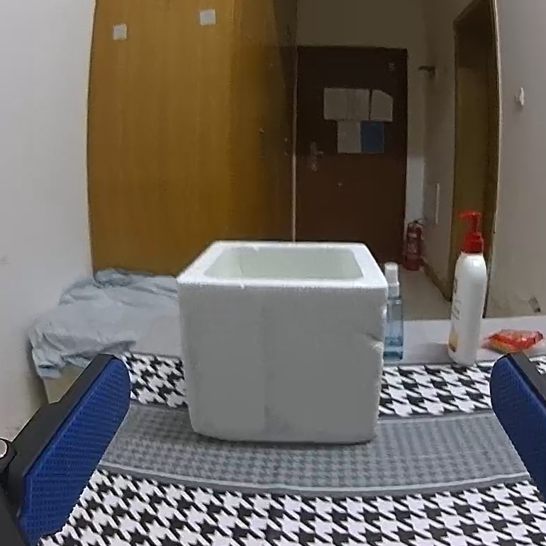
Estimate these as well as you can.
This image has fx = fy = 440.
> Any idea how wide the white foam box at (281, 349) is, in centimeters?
Around 17.8 centimeters
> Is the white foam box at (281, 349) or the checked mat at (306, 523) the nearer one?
The checked mat
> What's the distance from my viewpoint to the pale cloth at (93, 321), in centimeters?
Around 123.8 centimeters
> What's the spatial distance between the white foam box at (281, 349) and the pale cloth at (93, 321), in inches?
Around 43.7 inches
